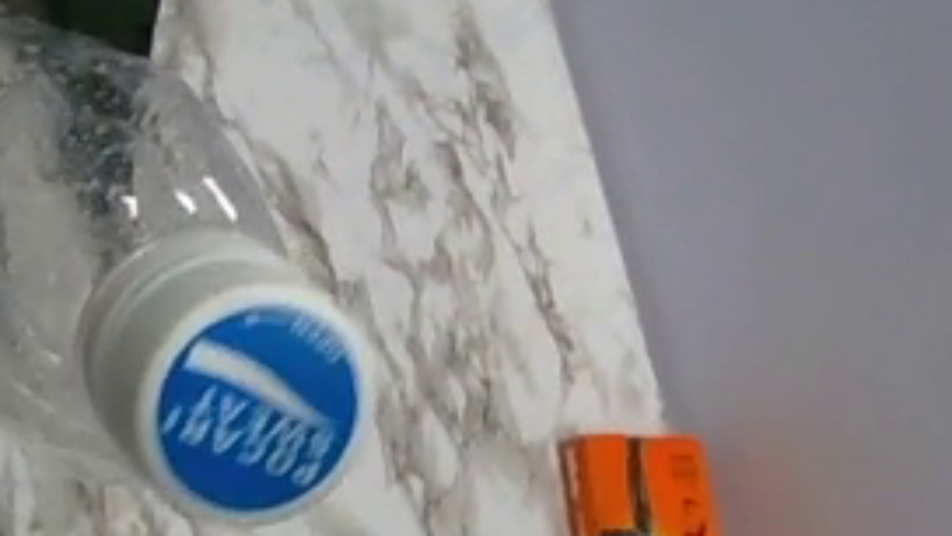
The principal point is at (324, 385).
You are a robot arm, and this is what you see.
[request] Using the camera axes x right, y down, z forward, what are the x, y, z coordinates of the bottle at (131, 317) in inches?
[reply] (-0.9, -0.3, 6.2)
